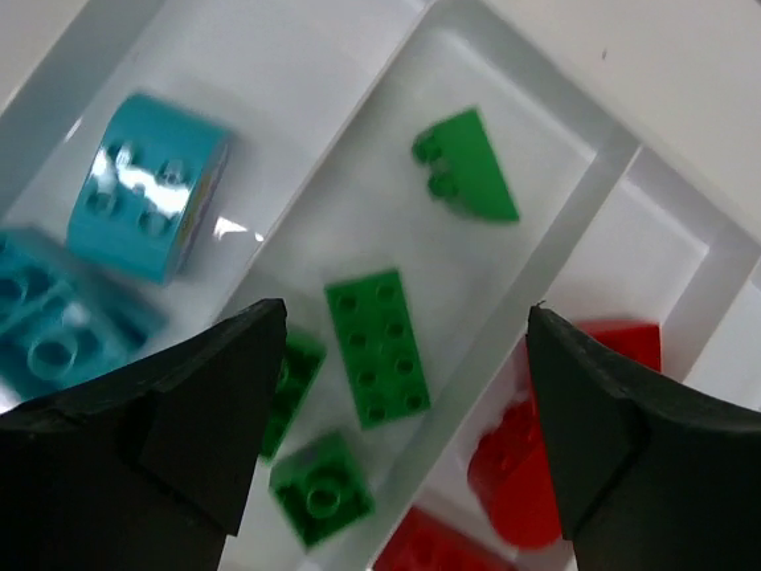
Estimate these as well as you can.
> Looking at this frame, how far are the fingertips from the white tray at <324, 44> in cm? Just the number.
12.4
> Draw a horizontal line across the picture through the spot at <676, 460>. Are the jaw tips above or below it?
above
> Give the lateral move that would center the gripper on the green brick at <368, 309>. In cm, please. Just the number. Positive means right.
-1.7
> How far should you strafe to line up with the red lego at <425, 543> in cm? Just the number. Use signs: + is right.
0.7
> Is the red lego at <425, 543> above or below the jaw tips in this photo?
below
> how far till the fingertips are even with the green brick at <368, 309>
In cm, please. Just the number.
3.6
